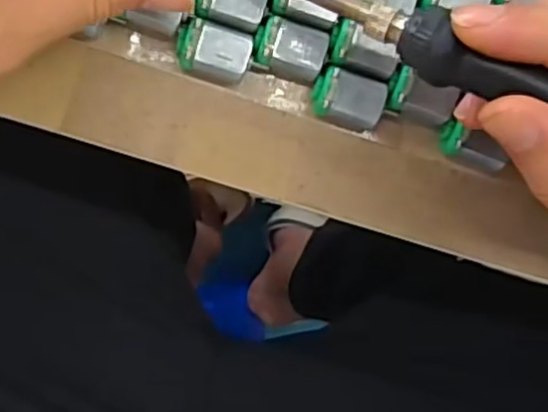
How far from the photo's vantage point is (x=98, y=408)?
0.39 m

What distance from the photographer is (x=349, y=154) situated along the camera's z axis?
273mm

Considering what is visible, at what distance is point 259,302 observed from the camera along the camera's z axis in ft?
2.79

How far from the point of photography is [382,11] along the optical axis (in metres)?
0.21

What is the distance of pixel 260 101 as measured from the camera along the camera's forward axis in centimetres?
26.5

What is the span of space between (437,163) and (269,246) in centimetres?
71.4

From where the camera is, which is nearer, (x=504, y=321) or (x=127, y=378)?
(x=127, y=378)

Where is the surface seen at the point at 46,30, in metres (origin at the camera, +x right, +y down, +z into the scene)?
(-0.068, -0.053, 0.200)

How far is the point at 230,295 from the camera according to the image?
2.986 ft

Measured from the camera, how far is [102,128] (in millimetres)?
257

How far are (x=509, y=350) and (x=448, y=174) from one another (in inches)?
10.09

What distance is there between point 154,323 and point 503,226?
0.720 ft

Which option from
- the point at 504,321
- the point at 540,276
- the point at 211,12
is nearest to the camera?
the point at 211,12

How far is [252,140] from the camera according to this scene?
26.6 centimetres

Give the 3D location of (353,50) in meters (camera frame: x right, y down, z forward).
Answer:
(0.030, -0.059, 0.254)

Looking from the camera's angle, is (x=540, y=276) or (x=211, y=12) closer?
(x=211, y=12)

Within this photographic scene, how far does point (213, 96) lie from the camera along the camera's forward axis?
26.2 centimetres

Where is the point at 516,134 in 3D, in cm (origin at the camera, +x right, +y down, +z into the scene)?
(6.6, -2.0, 18.5)

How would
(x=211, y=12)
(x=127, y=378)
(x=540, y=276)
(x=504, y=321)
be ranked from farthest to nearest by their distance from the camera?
(x=504, y=321)
(x=127, y=378)
(x=540, y=276)
(x=211, y=12)

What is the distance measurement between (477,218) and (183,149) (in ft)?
0.41

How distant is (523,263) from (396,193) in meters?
0.06

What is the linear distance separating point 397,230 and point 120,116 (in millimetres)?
119
